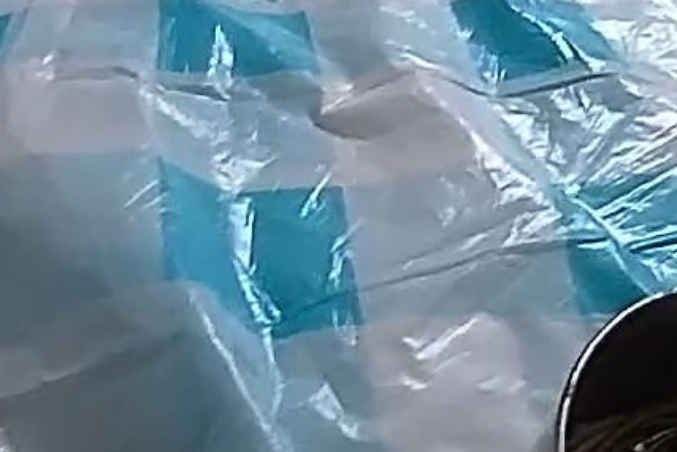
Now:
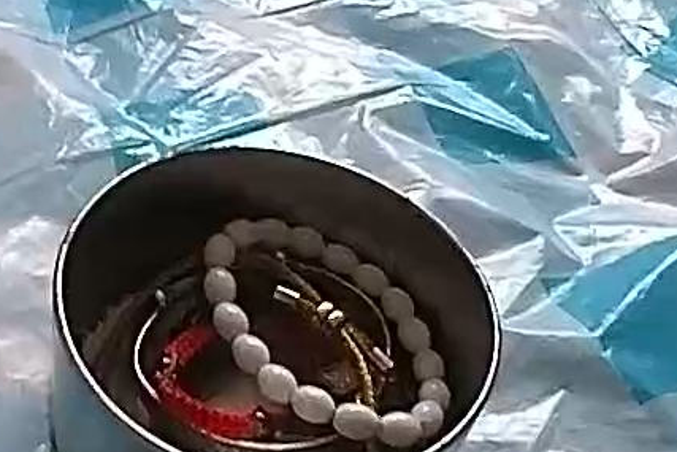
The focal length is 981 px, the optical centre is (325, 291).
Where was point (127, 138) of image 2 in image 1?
[580, 230]
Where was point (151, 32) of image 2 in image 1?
[594, 97]
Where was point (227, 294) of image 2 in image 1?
out of view
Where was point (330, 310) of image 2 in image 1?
out of view
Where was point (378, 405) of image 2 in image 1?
out of view
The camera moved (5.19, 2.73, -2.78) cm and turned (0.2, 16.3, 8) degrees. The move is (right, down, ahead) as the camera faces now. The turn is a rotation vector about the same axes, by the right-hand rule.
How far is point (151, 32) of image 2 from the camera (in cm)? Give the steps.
Match in image 1: (594, 97)
Lens distortion: too large to triangulate
Estimated depth ≈ 34.8 cm
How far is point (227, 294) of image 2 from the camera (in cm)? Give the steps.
Match in image 1: out of view, so can't triangulate
Estimated depth ≈ 23.4 cm
